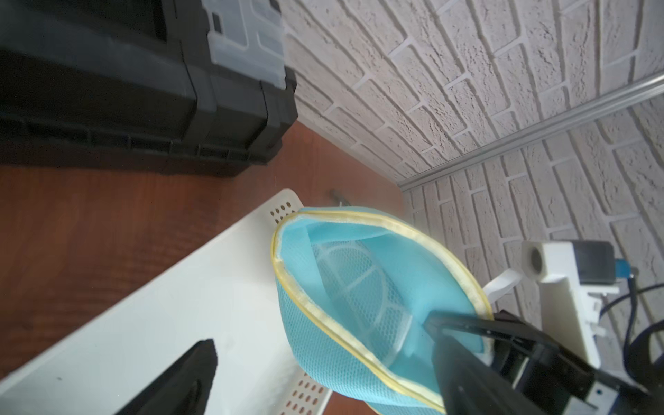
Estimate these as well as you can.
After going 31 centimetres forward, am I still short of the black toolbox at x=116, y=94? No.
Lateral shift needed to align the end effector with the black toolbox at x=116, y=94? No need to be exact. 16 centimetres to the left.
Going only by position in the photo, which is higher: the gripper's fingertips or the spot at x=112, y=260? The spot at x=112, y=260.
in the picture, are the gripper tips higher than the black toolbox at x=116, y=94 No.
